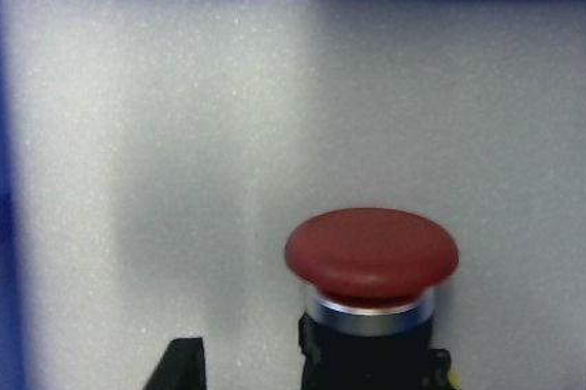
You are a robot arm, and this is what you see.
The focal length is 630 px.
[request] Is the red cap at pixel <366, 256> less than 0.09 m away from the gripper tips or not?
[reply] yes
